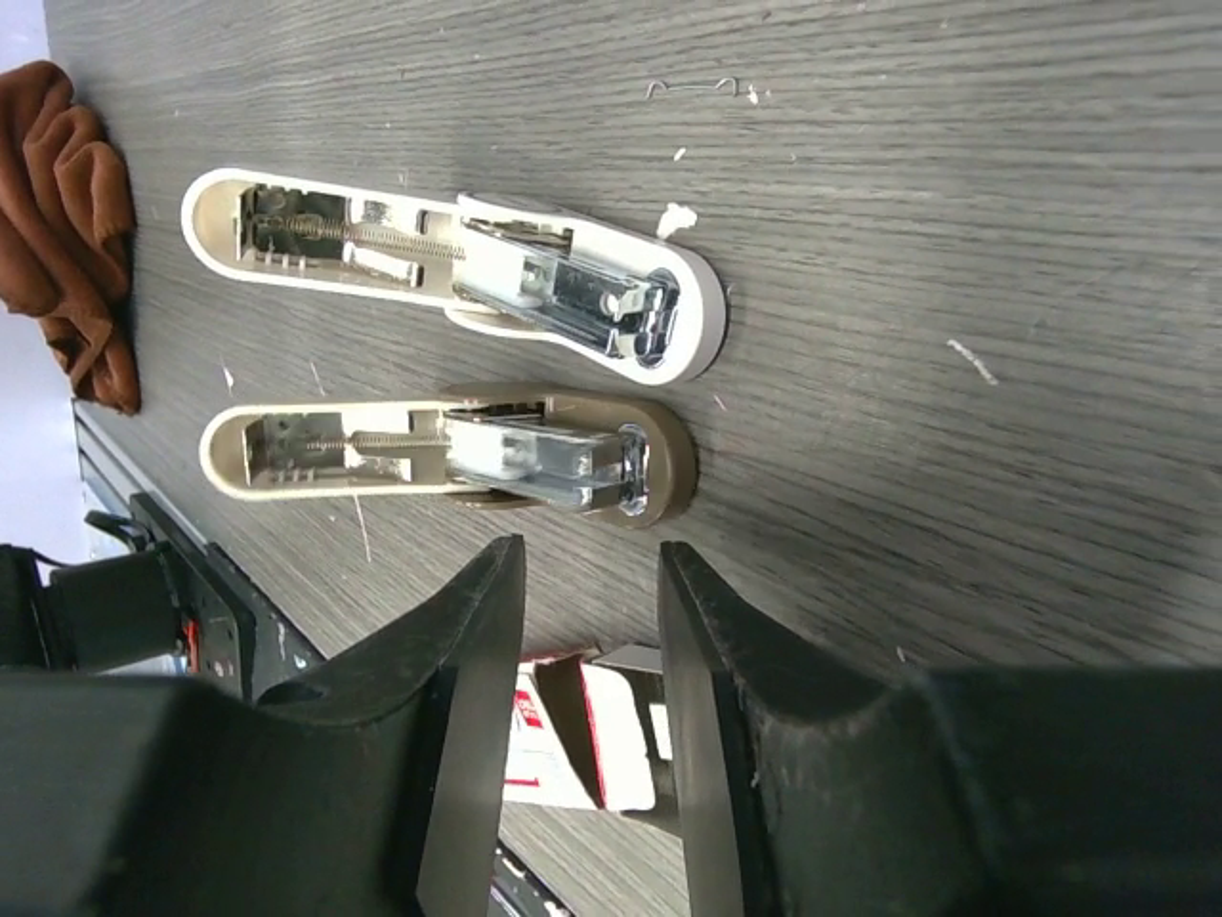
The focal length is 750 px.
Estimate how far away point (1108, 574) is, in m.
0.10
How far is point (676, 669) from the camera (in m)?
0.12
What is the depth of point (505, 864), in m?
0.24
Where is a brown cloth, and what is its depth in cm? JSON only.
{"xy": [65, 195], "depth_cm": 41.9}
